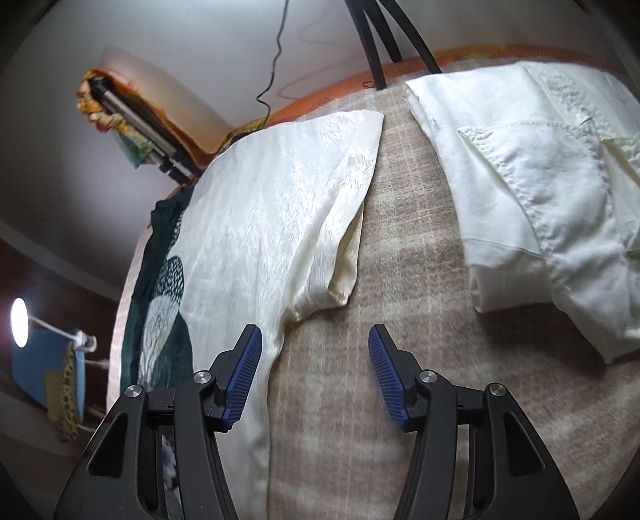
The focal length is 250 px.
Quick one: the point at (x=205, y=100) or the shirt at (x=279, y=192), which is farther out from the camera?
I'd go with the point at (x=205, y=100).
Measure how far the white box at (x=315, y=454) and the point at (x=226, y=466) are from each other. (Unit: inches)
I can't answer that: there isn't a white box in the photo.
Any blanket in view?
Yes.
